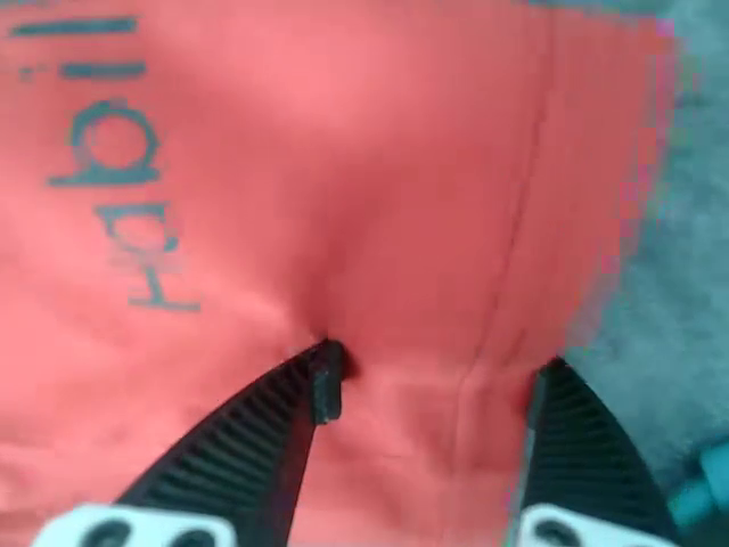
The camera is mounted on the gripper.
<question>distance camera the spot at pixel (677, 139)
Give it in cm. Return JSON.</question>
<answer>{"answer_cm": 8.8}</answer>
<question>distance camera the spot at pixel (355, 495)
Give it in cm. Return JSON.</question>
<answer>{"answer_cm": 14.8}</answer>
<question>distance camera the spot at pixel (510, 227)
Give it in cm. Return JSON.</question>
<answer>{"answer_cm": 9.8}</answer>
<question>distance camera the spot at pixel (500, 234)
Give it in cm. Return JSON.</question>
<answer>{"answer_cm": 10.0}</answer>
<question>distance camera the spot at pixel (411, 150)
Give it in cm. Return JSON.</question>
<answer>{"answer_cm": 9.3}</answer>
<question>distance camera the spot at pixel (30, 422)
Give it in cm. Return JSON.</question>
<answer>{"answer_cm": 14.5}</answer>
